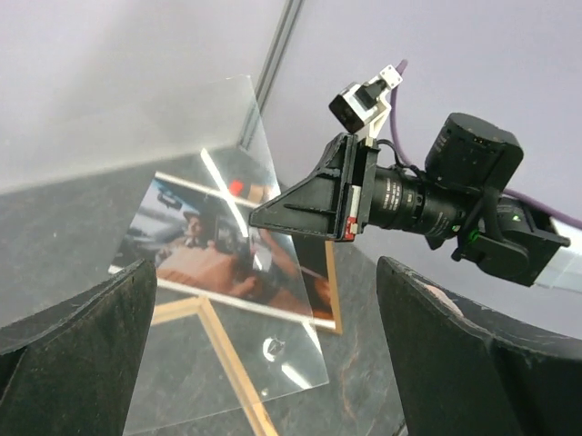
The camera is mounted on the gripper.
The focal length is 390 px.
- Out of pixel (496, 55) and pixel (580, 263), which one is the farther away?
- Pixel (496, 55).
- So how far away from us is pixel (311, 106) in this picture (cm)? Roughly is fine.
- 94 cm.
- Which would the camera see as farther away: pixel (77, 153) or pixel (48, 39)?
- Pixel (77, 153).
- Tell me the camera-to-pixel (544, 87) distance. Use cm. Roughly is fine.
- 65 cm.
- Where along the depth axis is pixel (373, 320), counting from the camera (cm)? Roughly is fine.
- 77 cm.
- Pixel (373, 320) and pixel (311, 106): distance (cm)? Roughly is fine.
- 51 cm.
